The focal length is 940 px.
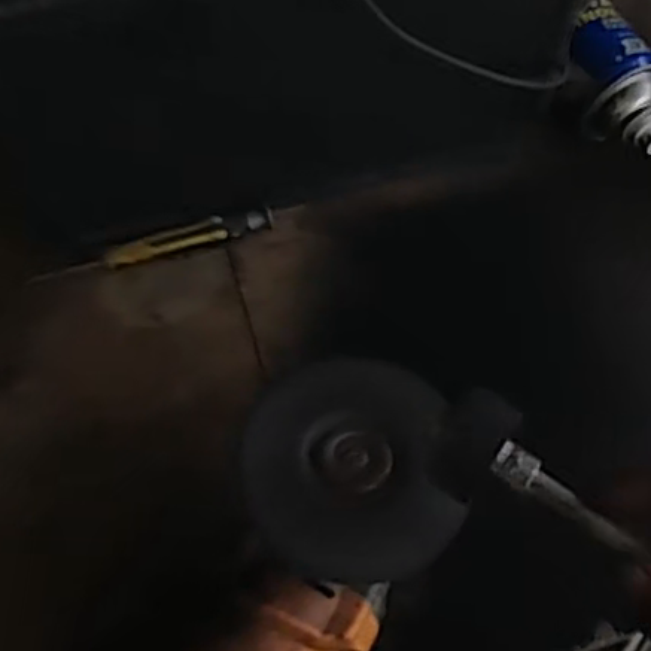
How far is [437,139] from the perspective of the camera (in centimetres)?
55.3

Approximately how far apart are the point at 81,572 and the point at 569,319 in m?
0.302

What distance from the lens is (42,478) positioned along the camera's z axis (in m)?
0.478

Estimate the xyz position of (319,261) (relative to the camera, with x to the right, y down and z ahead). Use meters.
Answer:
(-0.003, -0.039, 0.541)

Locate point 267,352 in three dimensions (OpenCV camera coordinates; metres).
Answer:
(-0.031, 0.013, 0.521)

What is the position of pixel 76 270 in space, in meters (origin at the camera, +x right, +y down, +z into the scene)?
(-0.142, -0.034, 0.541)

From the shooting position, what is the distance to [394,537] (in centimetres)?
39.0

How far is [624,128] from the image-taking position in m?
0.554

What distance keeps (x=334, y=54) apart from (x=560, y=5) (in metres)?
0.131

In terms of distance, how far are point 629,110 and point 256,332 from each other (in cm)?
26.1

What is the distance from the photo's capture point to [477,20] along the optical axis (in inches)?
17.51

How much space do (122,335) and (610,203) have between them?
299 mm

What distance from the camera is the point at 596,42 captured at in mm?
543

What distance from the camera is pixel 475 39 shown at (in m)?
0.455

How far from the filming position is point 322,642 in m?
0.382

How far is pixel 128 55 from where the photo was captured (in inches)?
19.37
